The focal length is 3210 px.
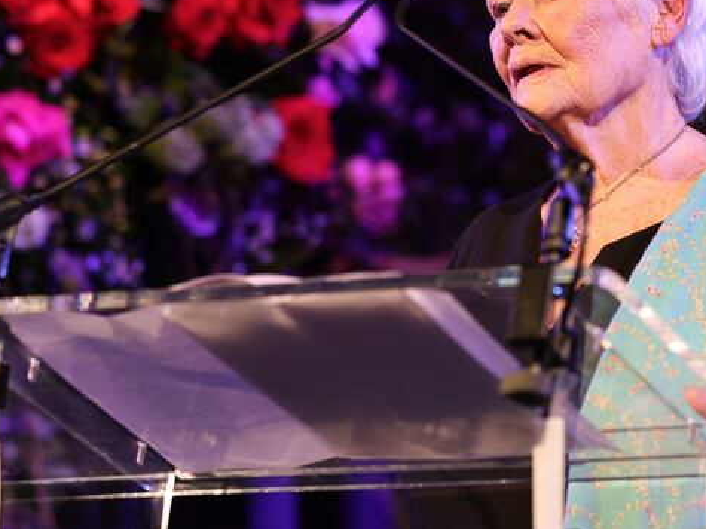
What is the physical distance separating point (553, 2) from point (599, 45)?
0.21ft

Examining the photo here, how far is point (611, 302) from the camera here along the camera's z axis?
2.04 m

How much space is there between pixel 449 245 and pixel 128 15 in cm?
86

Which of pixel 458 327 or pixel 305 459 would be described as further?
pixel 305 459

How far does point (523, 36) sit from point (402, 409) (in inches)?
44.5

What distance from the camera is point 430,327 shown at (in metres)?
2.01

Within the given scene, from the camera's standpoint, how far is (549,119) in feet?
10.9

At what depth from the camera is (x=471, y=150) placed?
18.0 ft

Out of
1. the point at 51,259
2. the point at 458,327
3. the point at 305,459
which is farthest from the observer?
the point at 51,259

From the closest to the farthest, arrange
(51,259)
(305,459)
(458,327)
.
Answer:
(458,327)
(305,459)
(51,259)

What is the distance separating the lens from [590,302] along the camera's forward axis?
6.65 ft

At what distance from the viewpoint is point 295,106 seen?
483 cm

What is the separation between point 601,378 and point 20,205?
1.42 ft

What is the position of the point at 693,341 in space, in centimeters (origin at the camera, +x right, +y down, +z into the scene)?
(28, 6, 267)

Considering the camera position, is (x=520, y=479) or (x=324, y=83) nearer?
(x=520, y=479)

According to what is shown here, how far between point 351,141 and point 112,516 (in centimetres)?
292

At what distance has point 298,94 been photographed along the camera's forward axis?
4.93 metres

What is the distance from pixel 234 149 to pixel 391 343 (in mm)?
2736

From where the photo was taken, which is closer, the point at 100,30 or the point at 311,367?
the point at 311,367

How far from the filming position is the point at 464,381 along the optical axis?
2081mm

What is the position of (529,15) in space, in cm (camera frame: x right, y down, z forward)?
(18, -25, 325)

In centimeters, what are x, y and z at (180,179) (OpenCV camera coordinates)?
(-26, -13, 481)

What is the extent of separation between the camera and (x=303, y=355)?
212 centimetres
